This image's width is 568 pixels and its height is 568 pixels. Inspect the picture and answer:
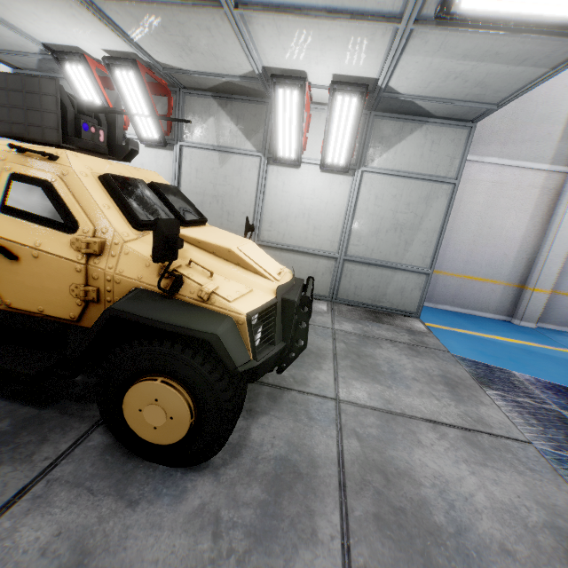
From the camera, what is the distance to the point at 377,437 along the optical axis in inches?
104

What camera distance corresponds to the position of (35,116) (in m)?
2.46

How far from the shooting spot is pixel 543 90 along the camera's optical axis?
6719 mm

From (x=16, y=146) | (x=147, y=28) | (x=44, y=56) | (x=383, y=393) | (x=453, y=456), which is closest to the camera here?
(x=16, y=146)

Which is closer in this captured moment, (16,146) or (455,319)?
(16,146)

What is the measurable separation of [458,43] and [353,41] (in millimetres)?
1211

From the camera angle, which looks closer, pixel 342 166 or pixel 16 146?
pixel 16 146

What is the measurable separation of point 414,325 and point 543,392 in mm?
2164

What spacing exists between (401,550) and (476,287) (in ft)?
26.0

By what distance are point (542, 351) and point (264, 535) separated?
7.25 metres

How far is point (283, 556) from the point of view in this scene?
1.64m

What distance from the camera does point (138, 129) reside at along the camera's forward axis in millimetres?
6023

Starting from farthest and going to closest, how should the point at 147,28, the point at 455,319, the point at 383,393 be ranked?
the point at 455,319 > the point at 147,28 > the point at 383,393

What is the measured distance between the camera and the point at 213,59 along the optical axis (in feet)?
15.2

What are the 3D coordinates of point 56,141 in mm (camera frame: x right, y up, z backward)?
(-1993, 1247, -2486)

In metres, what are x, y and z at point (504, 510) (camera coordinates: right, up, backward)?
(1.65, -1.70, -2.13)

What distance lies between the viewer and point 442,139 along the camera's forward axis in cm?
558

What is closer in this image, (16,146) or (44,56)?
(16,146)

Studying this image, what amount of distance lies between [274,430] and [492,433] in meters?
2.30

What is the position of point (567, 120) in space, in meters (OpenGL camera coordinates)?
(6.78, 3.91, -6.79)

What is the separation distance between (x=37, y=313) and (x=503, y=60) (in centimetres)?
566

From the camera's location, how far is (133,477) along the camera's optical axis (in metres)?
1.95

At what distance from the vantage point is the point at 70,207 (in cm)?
208
